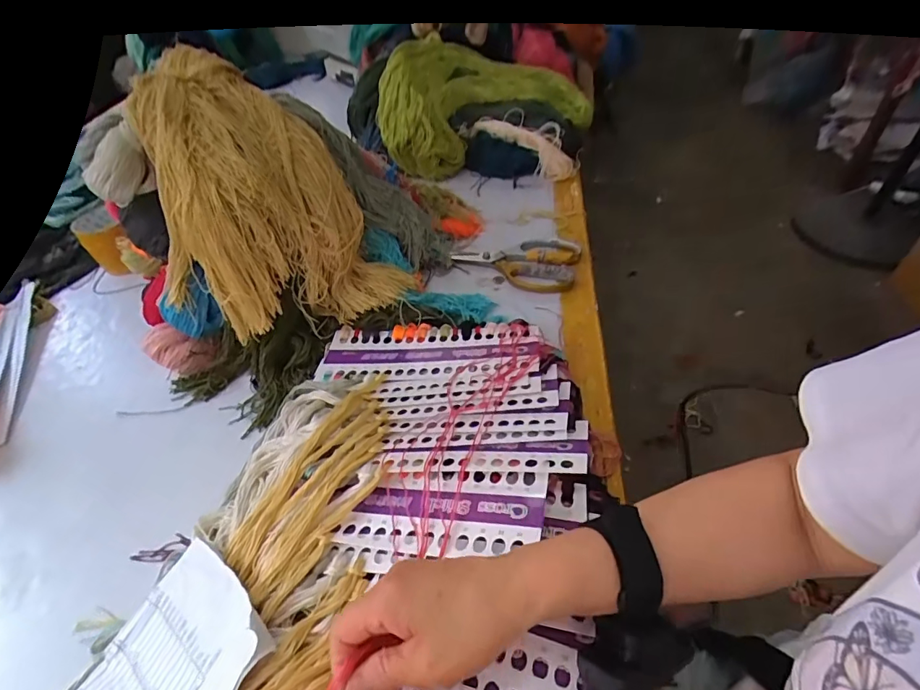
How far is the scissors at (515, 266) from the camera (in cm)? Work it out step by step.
Edges: (450, 259), (581, 253)
Physical size across the line of sight ≈ 18.7 cm
Size in the image = √((581 - 450)² + (259 - 253)²) = 131 px
Focal length ≈ 470 px
Depth = focal length · physical size / size in the image = 470 · 18.7 / 131 = 67.1 cm
